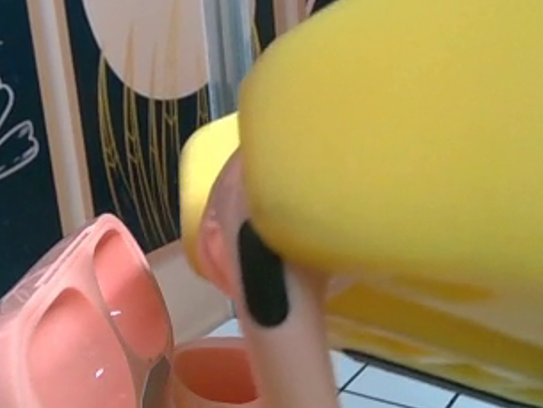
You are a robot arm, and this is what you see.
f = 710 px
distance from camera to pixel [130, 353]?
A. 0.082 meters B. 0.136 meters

A

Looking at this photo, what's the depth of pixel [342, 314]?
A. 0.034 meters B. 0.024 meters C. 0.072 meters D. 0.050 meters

C

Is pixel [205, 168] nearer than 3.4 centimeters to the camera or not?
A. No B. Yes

A

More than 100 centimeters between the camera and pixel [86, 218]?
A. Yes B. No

B

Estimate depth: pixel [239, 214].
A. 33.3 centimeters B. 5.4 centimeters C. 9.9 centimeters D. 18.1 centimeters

B

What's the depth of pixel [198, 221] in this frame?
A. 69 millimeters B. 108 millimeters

A

